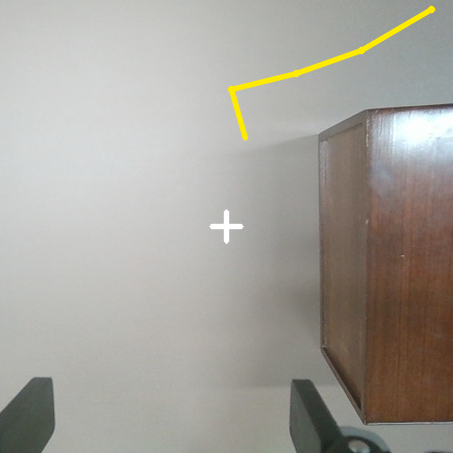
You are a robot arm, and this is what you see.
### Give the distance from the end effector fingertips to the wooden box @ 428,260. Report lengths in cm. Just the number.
36.3

